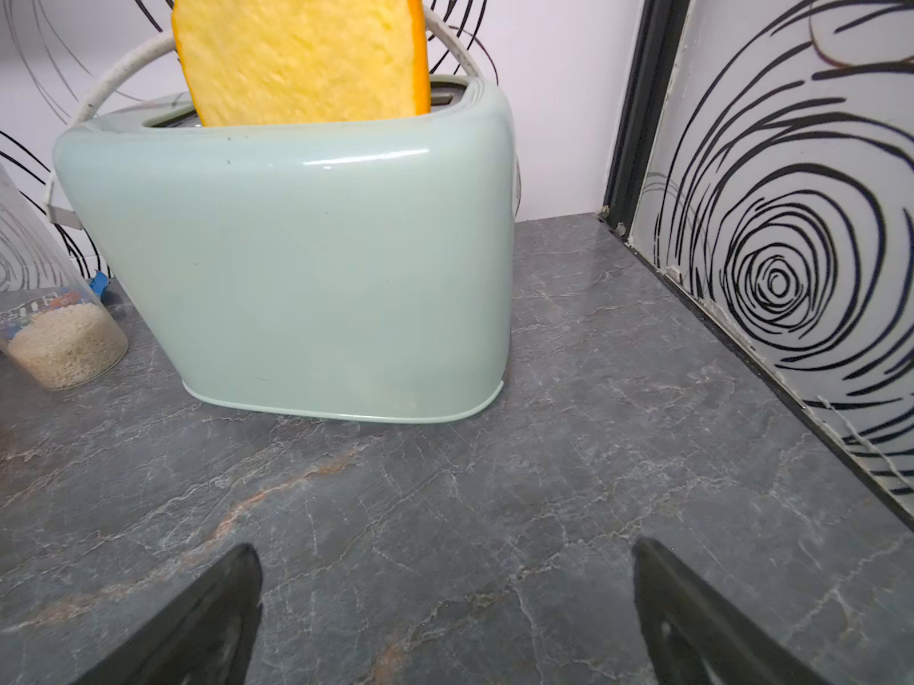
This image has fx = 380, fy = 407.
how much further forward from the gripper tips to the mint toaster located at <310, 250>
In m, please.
about 0.105 m

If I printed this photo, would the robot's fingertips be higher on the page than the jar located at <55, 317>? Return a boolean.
false

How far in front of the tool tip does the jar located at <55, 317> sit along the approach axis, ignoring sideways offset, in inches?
about 7.3 in

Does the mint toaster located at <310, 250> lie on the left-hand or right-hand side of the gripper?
left

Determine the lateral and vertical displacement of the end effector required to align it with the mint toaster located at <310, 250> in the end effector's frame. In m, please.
0.061 m to the left; 0.045 m up

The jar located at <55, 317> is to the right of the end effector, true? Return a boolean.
false

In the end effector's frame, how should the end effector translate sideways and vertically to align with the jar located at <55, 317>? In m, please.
0.281 m to the left; 0.021 m down

